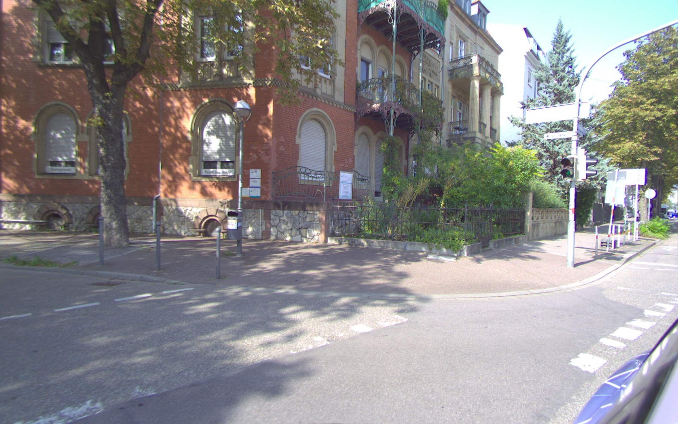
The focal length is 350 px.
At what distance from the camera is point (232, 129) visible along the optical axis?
12371 millimetres

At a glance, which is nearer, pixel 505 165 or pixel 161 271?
pixel 161 271

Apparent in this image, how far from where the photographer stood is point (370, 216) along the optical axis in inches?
446

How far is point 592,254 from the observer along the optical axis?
11.3 meters

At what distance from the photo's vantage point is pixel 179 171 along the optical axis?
12625 mm

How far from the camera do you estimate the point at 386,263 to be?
27.6 feet

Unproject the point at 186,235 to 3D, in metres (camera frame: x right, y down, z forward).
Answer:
(-5.25, 0.93, 12.48)

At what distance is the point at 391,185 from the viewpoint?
13.8 metres

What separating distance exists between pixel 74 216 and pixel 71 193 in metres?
0.83

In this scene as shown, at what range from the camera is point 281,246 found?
33.8ft

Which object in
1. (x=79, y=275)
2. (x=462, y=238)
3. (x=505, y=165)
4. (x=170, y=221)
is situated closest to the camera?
(x=79, y=275)

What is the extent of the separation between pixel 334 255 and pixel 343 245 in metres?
1.74

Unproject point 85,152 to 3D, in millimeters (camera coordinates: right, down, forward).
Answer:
(-9432, -2010, 13298)

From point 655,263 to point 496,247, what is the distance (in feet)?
13.9

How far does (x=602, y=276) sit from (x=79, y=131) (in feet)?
56.5

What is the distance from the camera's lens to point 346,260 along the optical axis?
8545 millimetres

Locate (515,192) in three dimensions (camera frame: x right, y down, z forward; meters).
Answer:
(7.41, -0.61, 14.36)

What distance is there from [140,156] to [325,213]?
7468 millimetres

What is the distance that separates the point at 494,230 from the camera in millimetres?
12822

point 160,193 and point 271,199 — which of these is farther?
point 160,193

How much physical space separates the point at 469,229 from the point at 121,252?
9.28 meters

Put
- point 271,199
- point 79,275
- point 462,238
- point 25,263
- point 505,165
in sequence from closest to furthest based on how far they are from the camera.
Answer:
1. point 79,275
2. point 25,263
3. point 462,238
4. point 271,199
5. point 505,165
